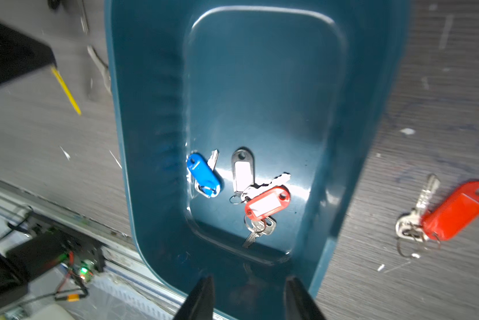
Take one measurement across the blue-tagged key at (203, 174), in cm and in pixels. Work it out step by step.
Physical span ≈ 4.1 cm
Endpoints: (202, 156), (205, 195)
Span in pixels = √((205 − 202)² + (195 − 156)²) = 39 px
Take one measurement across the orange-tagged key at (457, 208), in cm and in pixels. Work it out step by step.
Physical span ≈ 2.3 cm
Endpoints: (448, 197), (469, 223)
Span in pixels = √((469 − 448)² + (223 − 197)²) = 33 px
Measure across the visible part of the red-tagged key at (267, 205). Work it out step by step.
Physical span ≈ 2.3 cm
Endpoints: (262, 193), (272, 214)
Span in pixels = √((272 − 262)² + (214 − 193)²) = 23 px
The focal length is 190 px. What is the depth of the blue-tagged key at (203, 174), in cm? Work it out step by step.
Distance = focal length × physical span ÷ span in pixels = 190 × 4.1 ÷ 39 = 20.0 cm
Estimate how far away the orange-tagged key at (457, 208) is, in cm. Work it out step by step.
Distance = focal length × physical span ÷ span in pixels = 190 × 2.3 ÷ 33 = 13.2 cm
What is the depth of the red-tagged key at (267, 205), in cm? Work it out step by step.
Distance = focal length × physical span ÷ span in pixels = 190 × 2.3 ÷ 23 = 19.0 cm
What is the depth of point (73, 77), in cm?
23.9
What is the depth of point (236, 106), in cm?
17.3
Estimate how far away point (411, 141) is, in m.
0.14
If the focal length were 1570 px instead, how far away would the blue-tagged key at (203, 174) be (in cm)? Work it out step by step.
Distance = focal length × physical span ÷ span in pixels = 1570 × 4.1 ÷ 39 = 165.1 cm
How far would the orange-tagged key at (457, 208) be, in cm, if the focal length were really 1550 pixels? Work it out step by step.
Distance = focal length × physical span ÷ span in pixels = 1550 × 2.3 ÷ 33 = 108.0 cm
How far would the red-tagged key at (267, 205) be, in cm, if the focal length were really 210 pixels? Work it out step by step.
Distance = focal length × physical span ÷ span in pixels = 210 × 2.3 ÷ 23 = 21.0 cm
